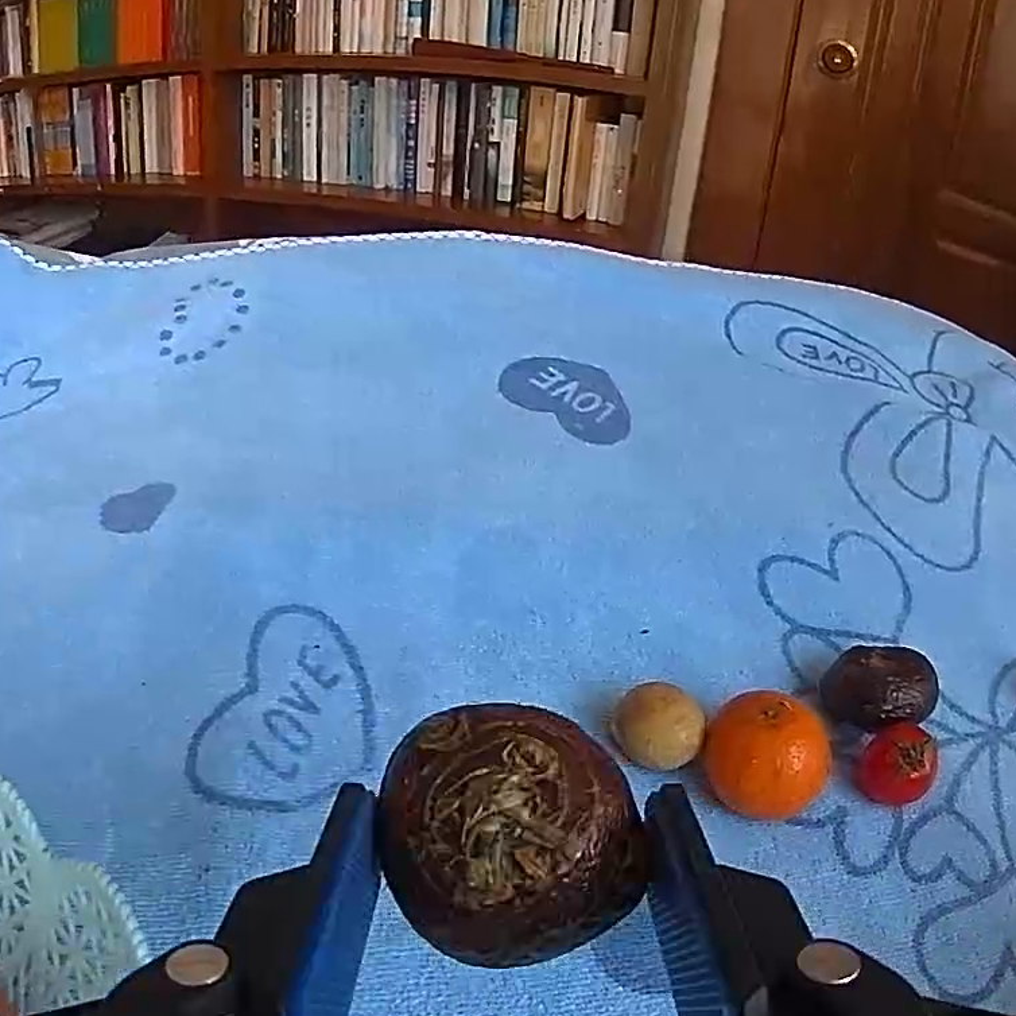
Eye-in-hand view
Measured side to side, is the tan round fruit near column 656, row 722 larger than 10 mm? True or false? True.
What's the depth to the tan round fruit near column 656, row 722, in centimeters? 23.9 cm.
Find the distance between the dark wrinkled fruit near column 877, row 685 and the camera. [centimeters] 25.3 cm.
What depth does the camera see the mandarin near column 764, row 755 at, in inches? 8.9 in.
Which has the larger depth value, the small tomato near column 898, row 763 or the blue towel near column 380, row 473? The blue towel.
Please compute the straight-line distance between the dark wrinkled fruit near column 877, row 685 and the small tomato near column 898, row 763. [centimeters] 3.0 cm.
